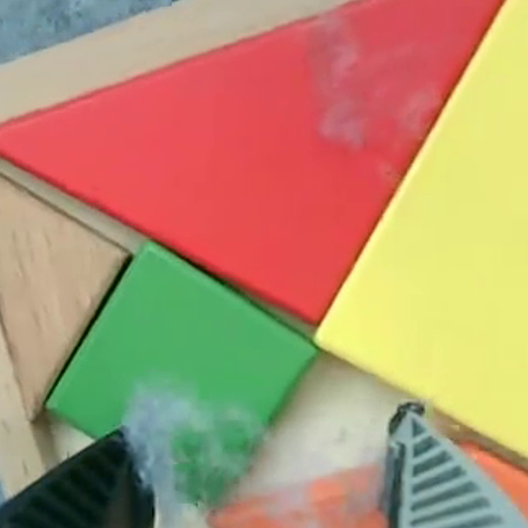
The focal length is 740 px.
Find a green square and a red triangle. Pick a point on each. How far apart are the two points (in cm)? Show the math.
Green square: pixel (174, 329), depth ≈ 12.7 cm
Red triangle: pixel (257, 156), depth ≈ 12.2 cm
Difference across the image ≈ 3.2 cm
Depth difference = 12.7 − 12.2 = 0.5 cm
Distance = √(difference across the image² + depth difference²) = √(3.2² + 0.5²) = 3.2 cm
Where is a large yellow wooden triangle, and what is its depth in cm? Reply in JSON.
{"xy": [479, 299], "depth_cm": 12.1}
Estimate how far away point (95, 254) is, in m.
0.127
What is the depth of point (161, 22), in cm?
12.3
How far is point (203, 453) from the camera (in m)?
0.128
